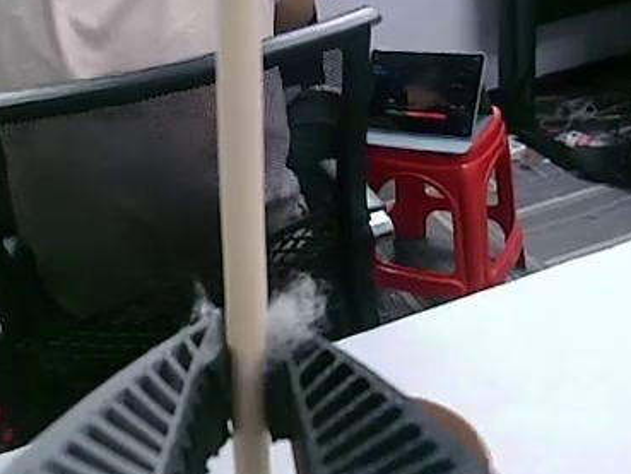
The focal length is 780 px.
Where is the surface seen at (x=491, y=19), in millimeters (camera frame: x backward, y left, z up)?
(-2637, -598, 738)

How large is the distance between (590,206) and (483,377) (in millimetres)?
1651

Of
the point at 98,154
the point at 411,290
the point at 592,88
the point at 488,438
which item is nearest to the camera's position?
the point at 488,438

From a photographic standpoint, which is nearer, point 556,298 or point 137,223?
point 556,298

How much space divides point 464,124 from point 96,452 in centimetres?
164.0

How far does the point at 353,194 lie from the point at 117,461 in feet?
2.855

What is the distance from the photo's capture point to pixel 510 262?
1.798 m

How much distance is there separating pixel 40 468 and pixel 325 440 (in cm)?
3.6

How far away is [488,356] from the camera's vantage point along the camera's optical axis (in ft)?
1.983

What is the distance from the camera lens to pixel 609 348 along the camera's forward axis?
0.602m

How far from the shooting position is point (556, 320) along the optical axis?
62.8cm

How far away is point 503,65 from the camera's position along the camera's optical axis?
2.539 meters

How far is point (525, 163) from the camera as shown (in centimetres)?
231.7

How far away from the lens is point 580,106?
2469mm

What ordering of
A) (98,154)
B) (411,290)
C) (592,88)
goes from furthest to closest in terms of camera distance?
(592,88), (411,290), (98,154)

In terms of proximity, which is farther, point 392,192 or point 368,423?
point 392,192

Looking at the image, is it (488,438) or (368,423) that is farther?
(488,438)

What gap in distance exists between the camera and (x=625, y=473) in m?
0.521

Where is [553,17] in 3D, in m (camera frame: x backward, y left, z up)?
(-2.476, -0.752, 0.695)

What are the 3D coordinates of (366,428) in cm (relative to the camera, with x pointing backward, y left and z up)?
(-10.7, -0.7, -2.5)

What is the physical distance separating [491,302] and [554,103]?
6.608 ft

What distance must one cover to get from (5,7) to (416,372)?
0.661 meters

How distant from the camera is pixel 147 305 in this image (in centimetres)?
95.6
